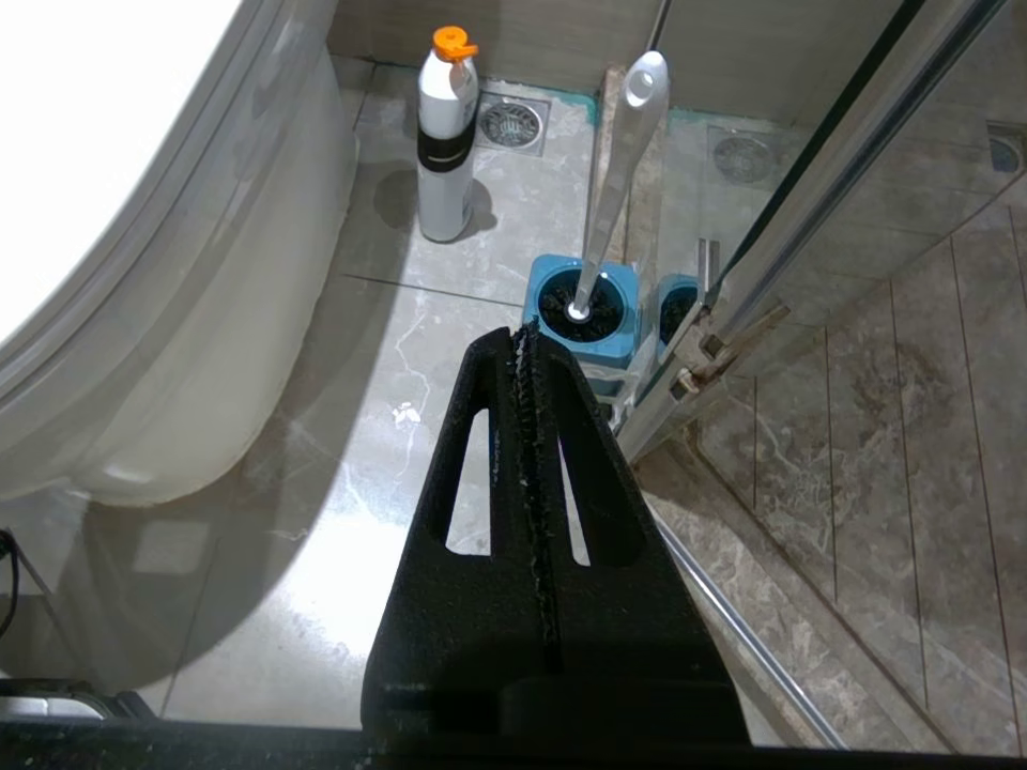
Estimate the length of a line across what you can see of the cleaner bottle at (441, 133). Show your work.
Real size ≈ 5.8 cm
Edge pixels: (418, 133), (474, 134)
Size in the image = sqrt((474 - 418)^2 + (134 - 133)^2) = 56 px
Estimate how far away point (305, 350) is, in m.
0.78
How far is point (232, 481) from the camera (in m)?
0.73
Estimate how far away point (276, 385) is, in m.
0.75
